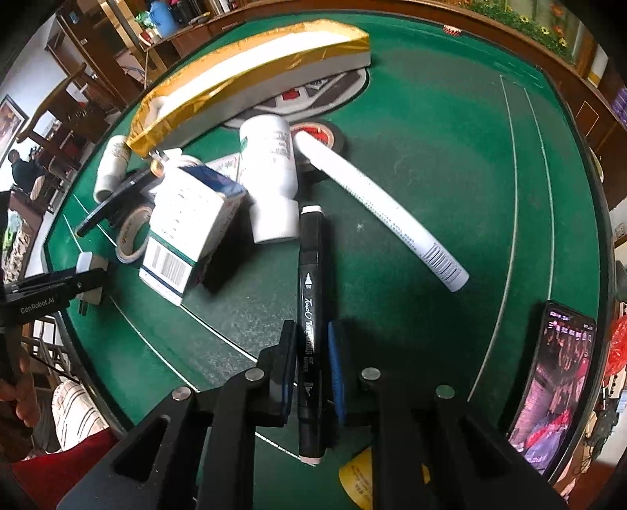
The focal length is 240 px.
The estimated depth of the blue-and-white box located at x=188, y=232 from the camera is 4.4 in.
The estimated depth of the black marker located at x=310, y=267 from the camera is 5.0 in.
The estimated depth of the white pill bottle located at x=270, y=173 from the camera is 5.2 in.
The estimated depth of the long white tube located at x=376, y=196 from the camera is 5.4 in.
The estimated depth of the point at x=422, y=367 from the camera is 4.6 in.
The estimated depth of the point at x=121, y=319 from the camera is 6.3 in.
